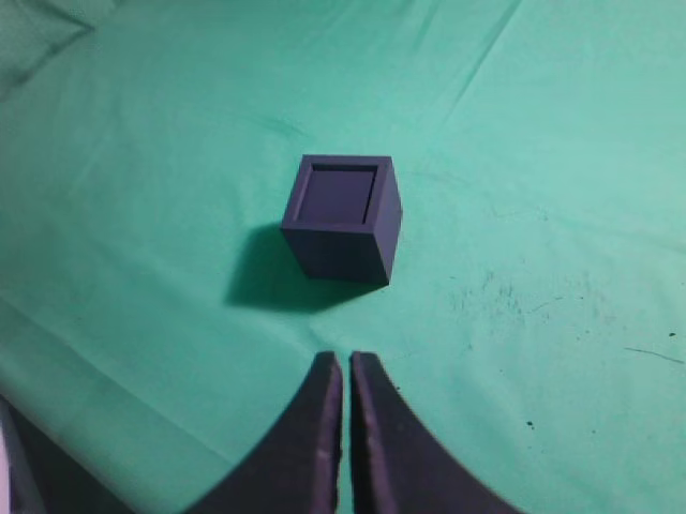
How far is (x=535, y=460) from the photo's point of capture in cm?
37.3

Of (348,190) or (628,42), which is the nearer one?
(348,190)

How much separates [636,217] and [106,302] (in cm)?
50.7

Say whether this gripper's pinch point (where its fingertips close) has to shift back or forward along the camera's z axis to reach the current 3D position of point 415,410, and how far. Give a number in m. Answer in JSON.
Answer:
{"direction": "forward", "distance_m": 0.289}

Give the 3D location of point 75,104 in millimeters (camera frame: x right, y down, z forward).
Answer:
(-385, -191, 757)

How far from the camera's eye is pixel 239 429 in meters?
0.432

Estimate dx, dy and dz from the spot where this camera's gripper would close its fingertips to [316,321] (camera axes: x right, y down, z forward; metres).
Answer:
(-0.025, 0.050, 0.350)

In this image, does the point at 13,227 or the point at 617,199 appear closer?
the point at 617,199

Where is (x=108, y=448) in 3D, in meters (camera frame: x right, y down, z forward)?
(-0.199, 0.177, 0.447)

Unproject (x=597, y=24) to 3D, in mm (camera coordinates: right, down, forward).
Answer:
(287, -244, 605)

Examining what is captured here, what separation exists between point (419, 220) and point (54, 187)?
1.515 feet

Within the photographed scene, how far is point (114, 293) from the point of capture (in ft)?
1.775

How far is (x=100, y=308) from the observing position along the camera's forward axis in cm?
53.3

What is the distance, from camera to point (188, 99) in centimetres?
70.7

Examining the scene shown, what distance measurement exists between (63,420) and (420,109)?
0.471 meters

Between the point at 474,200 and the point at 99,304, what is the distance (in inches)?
15.32

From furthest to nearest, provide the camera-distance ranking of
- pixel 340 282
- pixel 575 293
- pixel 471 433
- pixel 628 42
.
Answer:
pixel 628 42, pixel 340 282, pixel 575 293, pixel 471 433

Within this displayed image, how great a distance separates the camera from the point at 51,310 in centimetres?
54.5

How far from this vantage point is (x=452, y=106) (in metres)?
0.586

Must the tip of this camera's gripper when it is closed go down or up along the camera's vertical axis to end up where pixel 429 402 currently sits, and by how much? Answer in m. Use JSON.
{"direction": "down", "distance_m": 0.103}

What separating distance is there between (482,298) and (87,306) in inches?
15.35

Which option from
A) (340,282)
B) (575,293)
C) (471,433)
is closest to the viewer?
(471,433)

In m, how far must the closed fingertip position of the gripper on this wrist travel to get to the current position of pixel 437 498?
0.058

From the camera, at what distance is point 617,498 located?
13.74 inches

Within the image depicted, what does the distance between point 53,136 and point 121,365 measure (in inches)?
15.65

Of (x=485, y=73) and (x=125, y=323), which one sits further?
(x=485, y=73)

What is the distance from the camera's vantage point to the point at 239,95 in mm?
685
